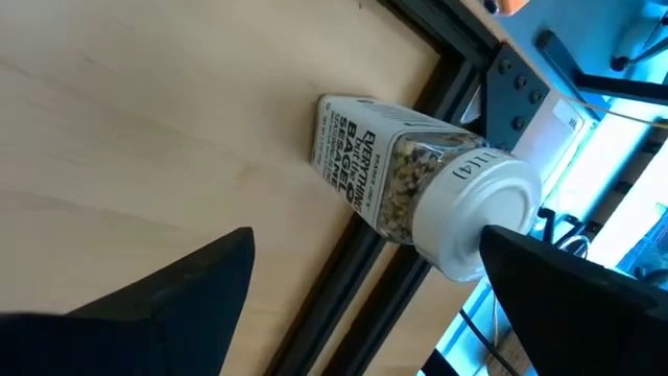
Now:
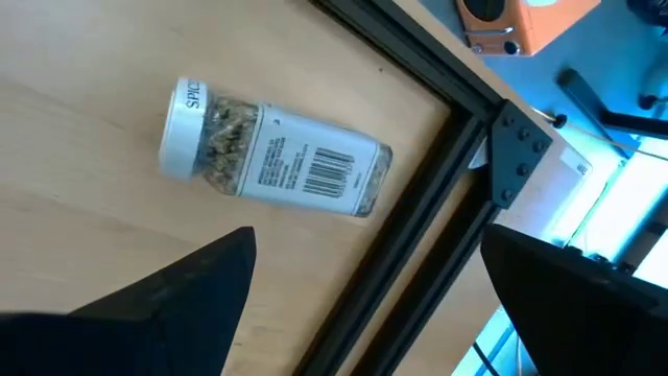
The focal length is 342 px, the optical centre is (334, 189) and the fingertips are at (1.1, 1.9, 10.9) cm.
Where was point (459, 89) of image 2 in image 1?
[450, 27]
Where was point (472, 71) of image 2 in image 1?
[467, 9]
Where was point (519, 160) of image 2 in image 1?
[514, 112]
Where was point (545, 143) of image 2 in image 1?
[542, 93]
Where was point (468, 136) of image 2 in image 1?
[461, 83]
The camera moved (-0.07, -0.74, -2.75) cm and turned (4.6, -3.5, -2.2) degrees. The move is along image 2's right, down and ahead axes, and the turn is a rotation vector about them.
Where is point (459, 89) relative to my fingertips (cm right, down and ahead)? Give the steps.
In image 1: (450, 27)
Lens distortion: small
With the camera's turn undone = (450, 27) rotated by (-4.6, 3.5, 2.2) degrees = (475, 61)
Disparity in y = 61 - 89 = -28 px
Pixels from centre = 61 - 189 = -128 px
Depth = (focal length * move down - pixels from centre * move ahead) / disparity = (342 * (-0.74) - (-128) * (-2.75)) / (-28) = (-253.08 - 352) / (-28) = -605.08 / (-28) = 21.6 cm
Right of the camera = (x - centre x) * depth / focal length = (459 - 334) * 21.6 / 342 = 7.9 cm
Down from the camera = (y - centre y) * depth / focal length = (89 - 189) * 21.6 / 342 = -6.3 cm
Offset = (right, down, depth) - fingertips = (7.9, -6.3, 21.6) - (1.1, 1.9, 10.9) = (6.8, -8.2, 10.7) cm
Is that point where the fingertips would close? no
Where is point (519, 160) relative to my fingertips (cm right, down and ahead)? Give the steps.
In image 1: (514, 112)
Lens distortion: small
With the camera's turn undone = (514, 112) rotated by (-4.6, 3.5, 2.2) degrees = (541, 146)
Disparity in x = 541 - 519 = 22 px
Pixels from centre = 541 - 334 = 207 px
Depth = (focal length * move right - pixels from centre * move ahead) / disparity = (342 * (-0.07) - 207 * (-2.75)) / 22 = (-23.94 - (-569.25)) / 22 = 545.31 / 22 = 24.8 cm
Right of the camera: about 13.6 cm
Down from the camera: about -2.1 cm
Offset = (right, down, depth) - fingertips = (13.6, -2.1, 24.8) - (1.1, 1.9, 10.9) = (12.5, -4.0, 13.9) cm
Is that point where the fingertips would close? no
